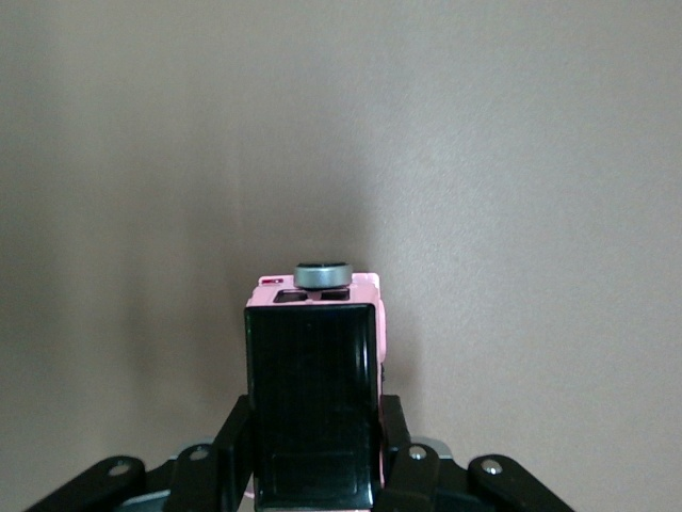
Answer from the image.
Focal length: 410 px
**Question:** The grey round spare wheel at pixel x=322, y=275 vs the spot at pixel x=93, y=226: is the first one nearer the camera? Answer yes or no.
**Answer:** yes

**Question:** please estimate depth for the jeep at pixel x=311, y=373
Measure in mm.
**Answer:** 124

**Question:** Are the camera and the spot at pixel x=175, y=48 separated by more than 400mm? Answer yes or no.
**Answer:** no

